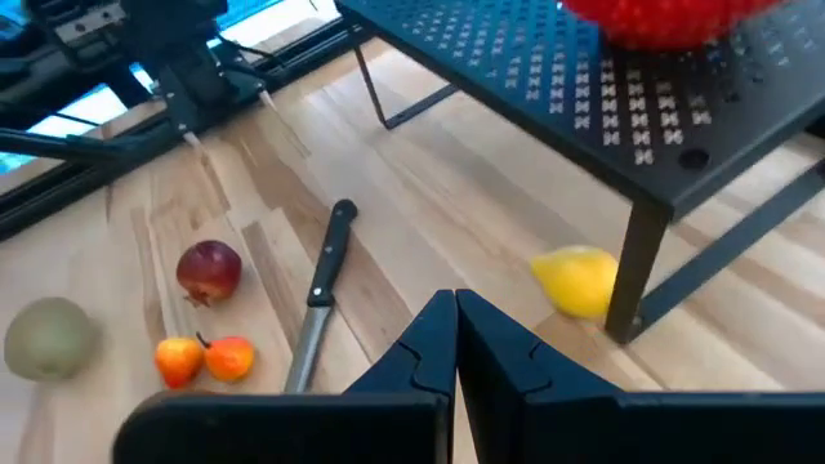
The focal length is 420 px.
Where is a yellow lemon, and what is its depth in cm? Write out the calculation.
Pixel: (574, 271)
Endpoints: (563, 310), (579, 246)
Size in the image = sqrt((579 - 563)**2 + (310 - 246)**2) = 66 px
Physical size ~ 4.1 cm
Distance from the camera = focal length * physical size / size in the image = 420 * 4.1 / 66 = 26.1 cm
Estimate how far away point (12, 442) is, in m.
0.316
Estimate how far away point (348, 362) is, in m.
0.291
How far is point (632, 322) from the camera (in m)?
0.228
